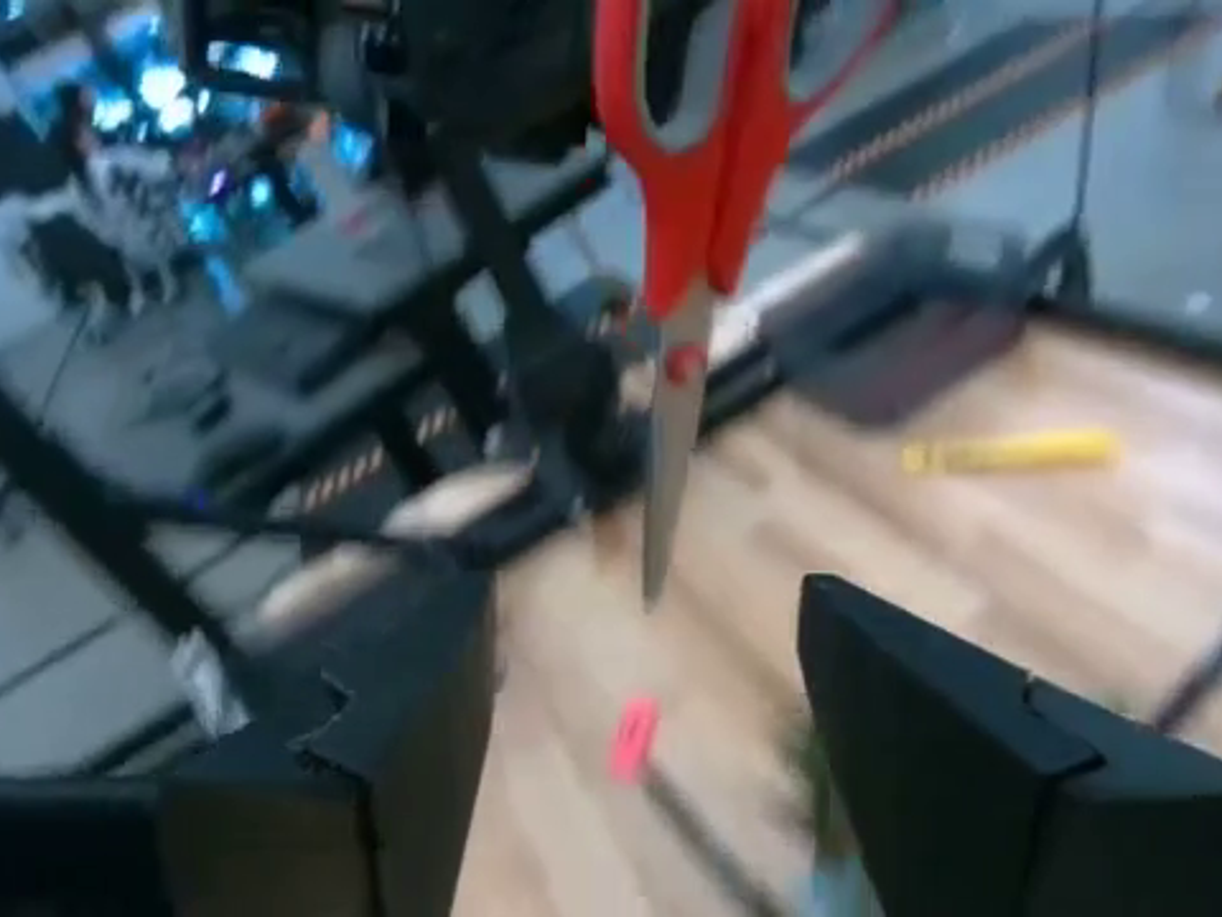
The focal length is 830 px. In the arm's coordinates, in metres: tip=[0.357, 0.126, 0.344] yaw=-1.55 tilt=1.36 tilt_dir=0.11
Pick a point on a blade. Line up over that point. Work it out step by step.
Blade: at (660, 497)
Going straight down, the gripper lands: below the image
Error right in the image: about -0.014 m
Error up in the image: about 0.112 m
Image right, in the arm's axes = (cos(yaw), sin(yaw)) = (cos(-1.55), sin(-1.55)) = (0.021, -1.000)
Image up, in the arm's axes = (-sin(yaw), cos(yaw)) = (1.000, 0.021)
Move = error right * image right + error up * image up = -0.014 * (0.021, -1.000) + 0.112 * (1.000, 0.021) = (0.112, 0.016) m
Target = tip + move = (0.357, 0.126) + (0.112, 0.016) = (0.469, 0.142) m
Distance to move = sqrt(0.112^2 + 0.016^2) = 0.113 m
Lined up before moving (within 0.02 m)? 0.113 >= 0.02, so no
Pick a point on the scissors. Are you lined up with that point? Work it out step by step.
Scissors: at (668, 383)
Going straight down, the gripper lands: below the image
Error right in the image: about 0.002 m
Error up in the image: about 0.105 m
Image right, in the arm's axes = (cos(yaw), sin(yaw)) = (cos(-1.55), sin(-1.55)) = (0.021, -1.000)
Image up, in the arm's axes = (-sin(yaw), cos(yaw)) = (1.000, 0.021)
Move = error right * image right + error up * image up = 0.002 * (0.021, -1.000) + 0.105 * (1.000, 0.021) = (0.105, 0.000) m
Target = tip + move = (0.357, 0.126) + (0.105, 0.000) = (0.462, 0.126) m
Distance to move = sqrt(0.105^2 + 0.000^2) = 0.105 m
Lined up (within 0.02 m)? 0.105 >= 0.02, so no
